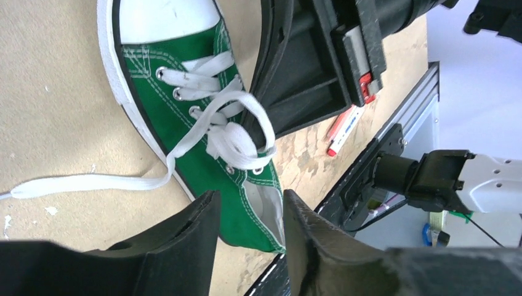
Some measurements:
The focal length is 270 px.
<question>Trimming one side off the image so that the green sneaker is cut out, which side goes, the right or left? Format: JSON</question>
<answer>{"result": "left"}</answer>
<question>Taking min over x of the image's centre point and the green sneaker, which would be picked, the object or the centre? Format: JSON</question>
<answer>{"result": "the object"}</answer>
